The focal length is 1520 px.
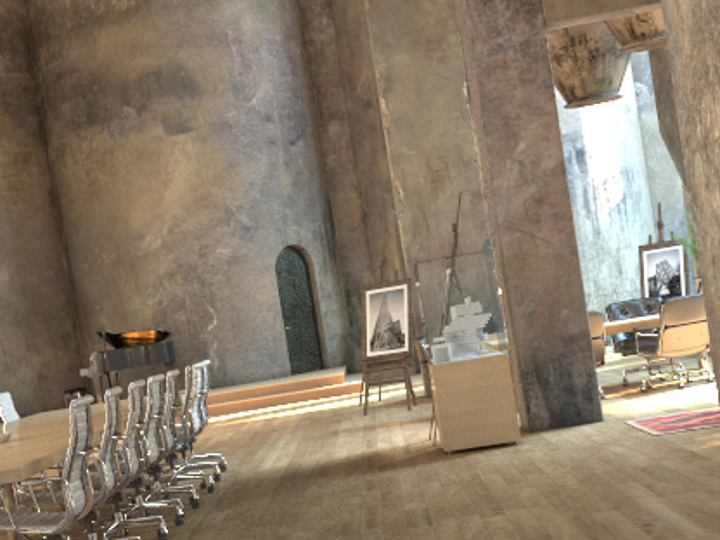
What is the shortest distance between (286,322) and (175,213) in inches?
109

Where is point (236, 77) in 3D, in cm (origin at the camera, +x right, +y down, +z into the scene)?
(-218, -335, 2694)

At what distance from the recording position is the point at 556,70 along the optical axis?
22355 mm

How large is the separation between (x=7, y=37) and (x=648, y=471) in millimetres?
20957

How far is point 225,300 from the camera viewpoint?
26548 mm

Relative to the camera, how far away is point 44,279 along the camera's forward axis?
90.8 ft

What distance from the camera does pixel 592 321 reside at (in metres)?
15.2

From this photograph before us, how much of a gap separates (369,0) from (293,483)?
32.3 ft

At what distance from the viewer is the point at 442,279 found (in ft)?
164

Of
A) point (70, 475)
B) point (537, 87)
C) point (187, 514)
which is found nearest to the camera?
point (70, 475)

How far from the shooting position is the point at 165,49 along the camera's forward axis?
26626mm

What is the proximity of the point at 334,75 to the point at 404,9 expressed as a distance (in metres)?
8.51

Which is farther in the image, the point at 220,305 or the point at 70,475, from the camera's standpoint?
the point at 220,305

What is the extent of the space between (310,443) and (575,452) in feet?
15.7

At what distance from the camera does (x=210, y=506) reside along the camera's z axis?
36.0 ft

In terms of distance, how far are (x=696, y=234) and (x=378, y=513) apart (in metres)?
3.44

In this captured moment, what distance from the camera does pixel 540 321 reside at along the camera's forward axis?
42.9 feet

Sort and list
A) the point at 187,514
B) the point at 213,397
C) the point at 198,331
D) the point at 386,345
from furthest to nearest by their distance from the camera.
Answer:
the point at 198,331
the point at 213,397
the point at 386,345
the point at 187,514

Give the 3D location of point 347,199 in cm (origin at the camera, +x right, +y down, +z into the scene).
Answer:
(-26, -127, 2850)

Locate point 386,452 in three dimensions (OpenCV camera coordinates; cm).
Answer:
(23, 157, 1314)

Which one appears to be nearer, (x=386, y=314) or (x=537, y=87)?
(x=537, y=87)

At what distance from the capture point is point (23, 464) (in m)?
7.03

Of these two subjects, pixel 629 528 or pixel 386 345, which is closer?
pixel 629 528
